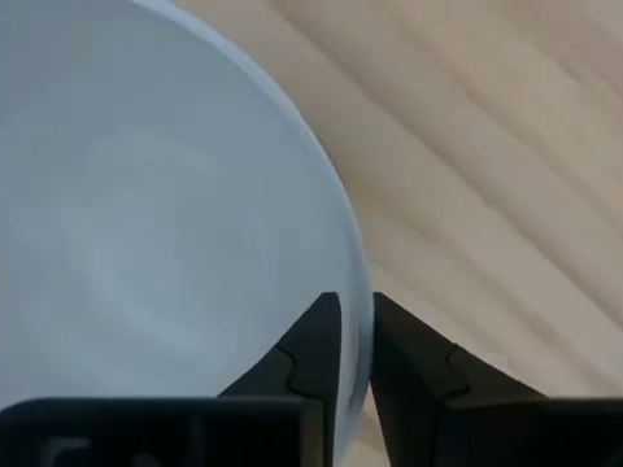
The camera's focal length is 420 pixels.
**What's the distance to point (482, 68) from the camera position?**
179 mm

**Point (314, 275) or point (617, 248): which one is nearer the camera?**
point (314, 275)

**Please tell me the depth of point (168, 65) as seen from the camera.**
125 mm

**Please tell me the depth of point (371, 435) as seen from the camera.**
214 mm

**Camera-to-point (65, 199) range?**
156 mm

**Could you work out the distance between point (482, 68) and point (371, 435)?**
183 mm

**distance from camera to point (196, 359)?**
162 mm

